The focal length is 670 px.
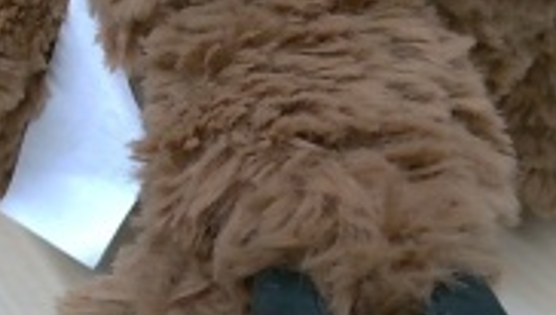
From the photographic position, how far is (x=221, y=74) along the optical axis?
109 millimetres

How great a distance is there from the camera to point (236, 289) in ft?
0.309

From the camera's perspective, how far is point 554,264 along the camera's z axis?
219mm

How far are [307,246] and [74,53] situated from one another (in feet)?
0.432

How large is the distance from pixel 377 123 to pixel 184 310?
0.131ft

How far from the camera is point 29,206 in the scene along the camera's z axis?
0.204 m

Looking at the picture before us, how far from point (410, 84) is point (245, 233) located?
0.111 feet

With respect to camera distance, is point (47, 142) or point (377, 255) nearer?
point (377, 255)

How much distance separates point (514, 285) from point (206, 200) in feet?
0.500

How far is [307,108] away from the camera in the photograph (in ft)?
0.329

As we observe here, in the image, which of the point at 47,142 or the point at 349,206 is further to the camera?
the point at 47,142

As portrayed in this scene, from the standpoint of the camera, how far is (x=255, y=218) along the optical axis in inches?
3.66

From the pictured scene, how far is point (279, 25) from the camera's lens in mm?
111

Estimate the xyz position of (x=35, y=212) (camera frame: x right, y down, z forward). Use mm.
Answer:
(-74, 17, 203)

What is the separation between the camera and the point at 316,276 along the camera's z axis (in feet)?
0.294

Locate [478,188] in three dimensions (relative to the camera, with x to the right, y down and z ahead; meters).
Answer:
(0.029, 0.004, 0.095)

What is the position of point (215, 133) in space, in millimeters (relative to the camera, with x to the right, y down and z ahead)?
(-9, -3, 102)

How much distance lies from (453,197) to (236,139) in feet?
0.106

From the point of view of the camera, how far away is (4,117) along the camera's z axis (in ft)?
0.637

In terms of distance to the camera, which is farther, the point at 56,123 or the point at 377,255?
the point at 56,123

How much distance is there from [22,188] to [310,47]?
12.9 centimetres
